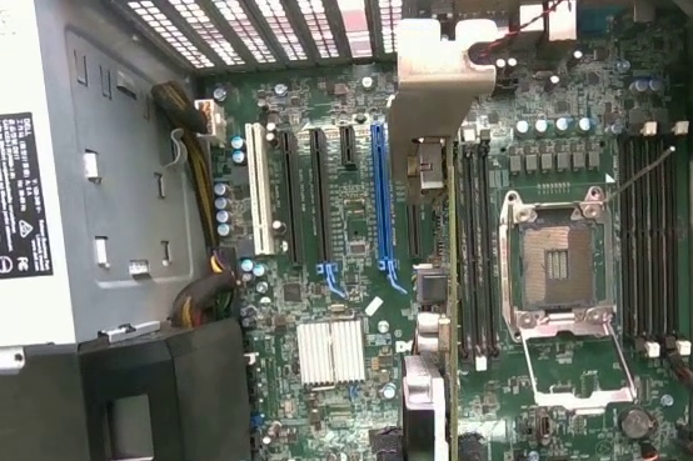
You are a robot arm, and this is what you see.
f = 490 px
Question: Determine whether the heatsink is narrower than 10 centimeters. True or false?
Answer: True

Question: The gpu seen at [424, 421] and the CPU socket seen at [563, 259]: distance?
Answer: 23.6 centimeters

